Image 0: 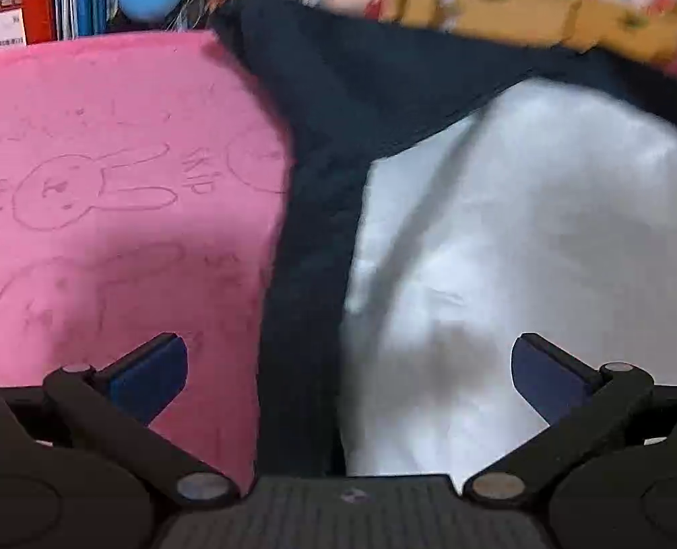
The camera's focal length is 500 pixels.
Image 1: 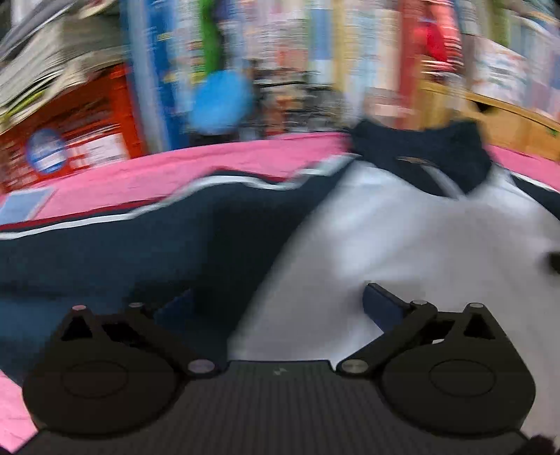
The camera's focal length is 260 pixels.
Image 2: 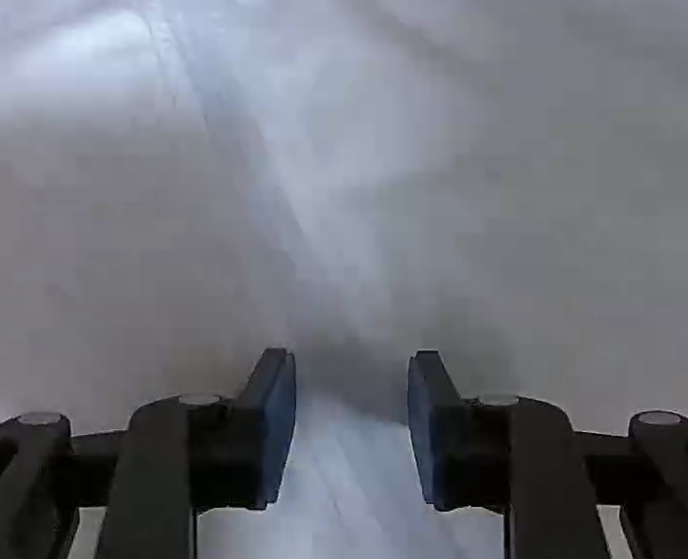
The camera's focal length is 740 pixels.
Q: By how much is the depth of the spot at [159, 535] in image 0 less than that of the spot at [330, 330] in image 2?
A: 122mm
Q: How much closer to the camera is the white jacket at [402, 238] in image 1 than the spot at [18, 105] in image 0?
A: 156mm
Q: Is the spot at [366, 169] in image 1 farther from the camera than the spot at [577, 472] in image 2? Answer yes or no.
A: Yes
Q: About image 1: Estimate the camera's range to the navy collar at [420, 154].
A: 256mm
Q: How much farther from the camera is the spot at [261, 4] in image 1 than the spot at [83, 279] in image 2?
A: 40mm
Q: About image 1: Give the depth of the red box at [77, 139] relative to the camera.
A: 266mm
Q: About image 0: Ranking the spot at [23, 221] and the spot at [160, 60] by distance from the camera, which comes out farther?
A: The spot at [160, 60]
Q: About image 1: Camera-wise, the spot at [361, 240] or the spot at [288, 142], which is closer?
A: The spot at [361, 240]
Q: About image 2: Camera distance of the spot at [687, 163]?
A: 209mm
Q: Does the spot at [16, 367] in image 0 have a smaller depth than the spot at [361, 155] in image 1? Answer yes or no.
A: Yes
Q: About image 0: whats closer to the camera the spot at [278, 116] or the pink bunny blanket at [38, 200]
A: The pink bunny blanket at [38, 200]
